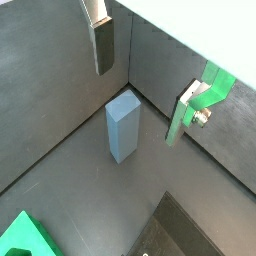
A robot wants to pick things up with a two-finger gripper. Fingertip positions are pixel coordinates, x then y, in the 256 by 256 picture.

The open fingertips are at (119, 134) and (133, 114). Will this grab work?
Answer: No

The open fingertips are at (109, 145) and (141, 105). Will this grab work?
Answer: Yes

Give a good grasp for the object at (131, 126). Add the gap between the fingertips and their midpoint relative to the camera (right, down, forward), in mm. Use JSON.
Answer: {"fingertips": [[100, 124], [145, 116]], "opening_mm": 80, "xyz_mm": [-3, -11, 272]}

